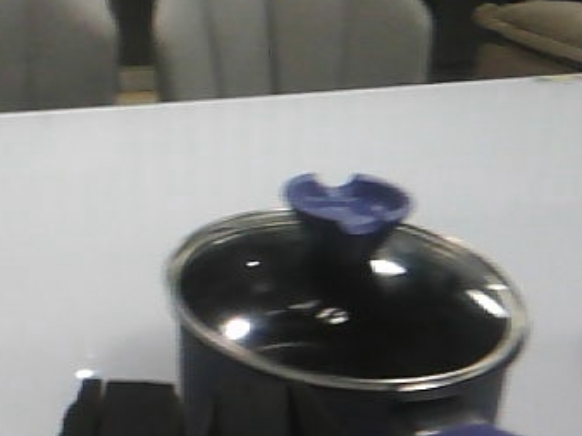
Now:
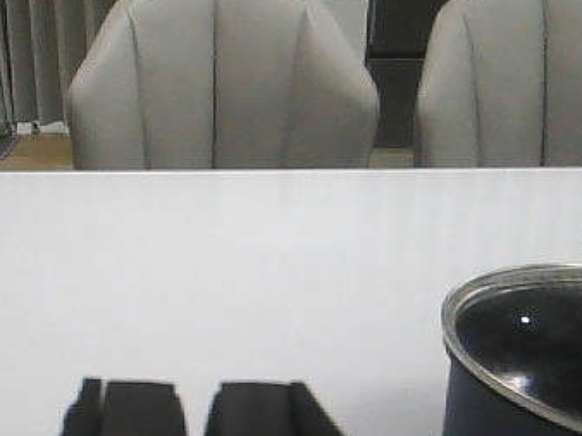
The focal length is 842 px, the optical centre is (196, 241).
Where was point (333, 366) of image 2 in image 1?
[77, 320]
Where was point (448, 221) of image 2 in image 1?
[184, 157]
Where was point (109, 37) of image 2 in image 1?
out of view
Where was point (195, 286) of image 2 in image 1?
out of view
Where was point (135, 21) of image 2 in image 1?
out of view
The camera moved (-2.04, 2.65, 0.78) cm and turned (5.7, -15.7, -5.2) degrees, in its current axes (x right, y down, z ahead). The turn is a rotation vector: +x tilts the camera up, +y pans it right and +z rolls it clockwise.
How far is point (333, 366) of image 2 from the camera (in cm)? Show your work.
Match in image 1: (77, 320)
Lens distortion: small
With the camera's turn undone = (77, 320) rotated by (-5.7, 15.7, 5.2) degrees = (298, 405)
Disparity in y = 405 - 366 = 39 px
Pixels from centre = 405 - 241 = 164 px
Depth = (focal length * move down - pixels from centre * move ahead) / disparity = (842 * 2.65 - 164 * 0.78) / 39 = (2231.3 - 127.92) / 39 = 2103.38 / 39 = 53.9 cm
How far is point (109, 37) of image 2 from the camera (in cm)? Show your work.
Match in image 1: out of view, so can't triangulate
Estimated depth ~ 133.5 cm
